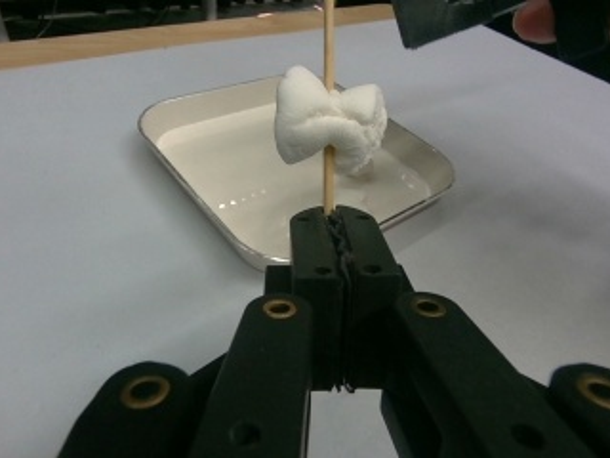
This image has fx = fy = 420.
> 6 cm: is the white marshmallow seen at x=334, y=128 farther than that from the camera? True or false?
true
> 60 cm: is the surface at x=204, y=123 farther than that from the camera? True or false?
false
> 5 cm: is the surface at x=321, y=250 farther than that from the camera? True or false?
true
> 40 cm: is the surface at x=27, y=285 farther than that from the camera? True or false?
false
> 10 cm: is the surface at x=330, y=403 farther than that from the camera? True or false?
true
